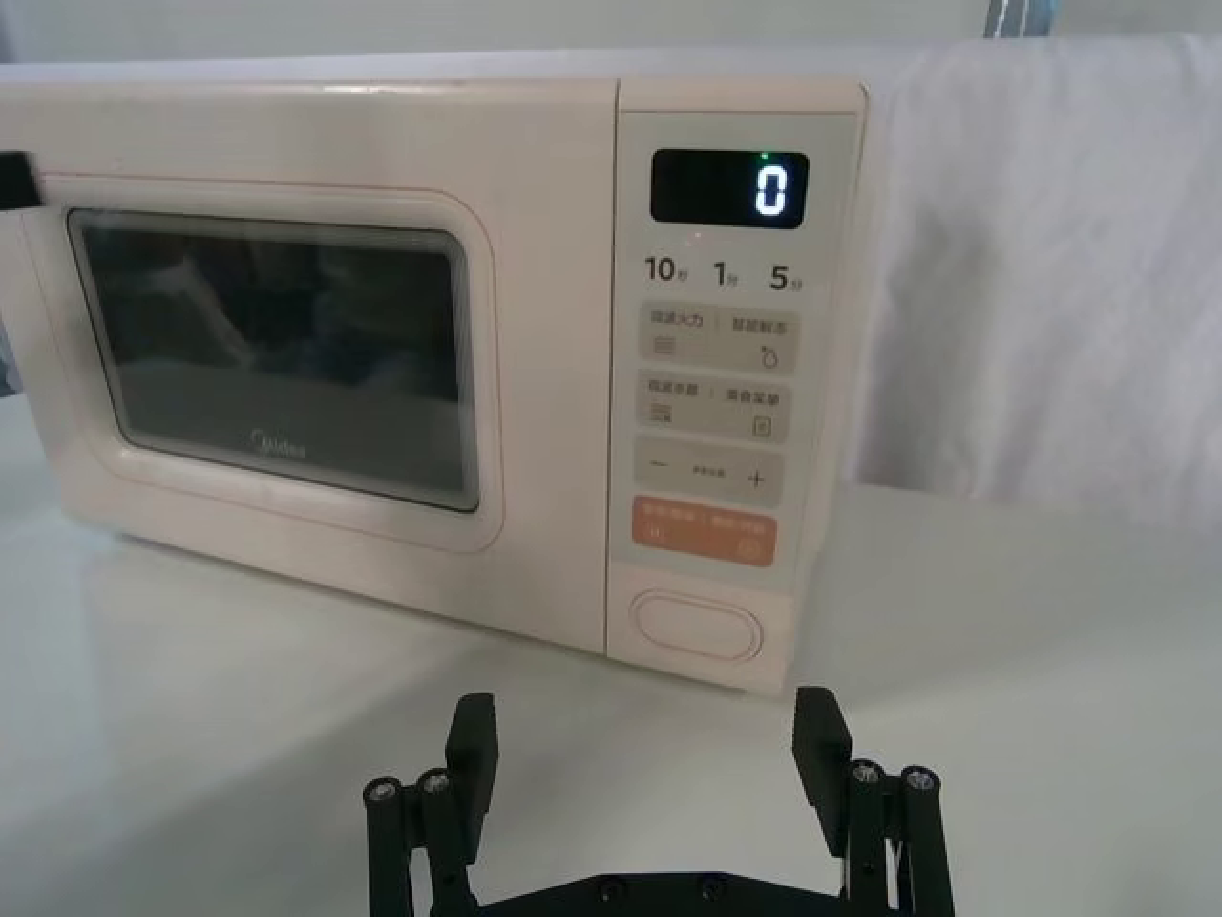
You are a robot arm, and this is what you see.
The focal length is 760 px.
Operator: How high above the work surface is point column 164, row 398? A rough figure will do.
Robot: 0.10 meters.
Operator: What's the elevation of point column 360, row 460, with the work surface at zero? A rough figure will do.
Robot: 0.09 meters.
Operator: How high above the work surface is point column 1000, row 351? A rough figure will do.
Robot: 0.09 meters.
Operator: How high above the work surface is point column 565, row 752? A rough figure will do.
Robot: 0.00 meters.
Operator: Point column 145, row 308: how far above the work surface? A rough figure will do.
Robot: 0.15 meters.
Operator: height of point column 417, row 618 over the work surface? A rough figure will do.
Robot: 0.00 meters.
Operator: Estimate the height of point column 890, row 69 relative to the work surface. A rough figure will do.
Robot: 0.28 meters.
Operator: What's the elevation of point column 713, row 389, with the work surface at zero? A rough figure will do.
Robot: 0.15 meters.
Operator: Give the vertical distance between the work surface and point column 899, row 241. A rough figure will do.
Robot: 0.16 meters.
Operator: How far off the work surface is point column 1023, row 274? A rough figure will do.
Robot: 0.15 meters.
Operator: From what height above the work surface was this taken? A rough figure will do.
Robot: 0.24 meters.
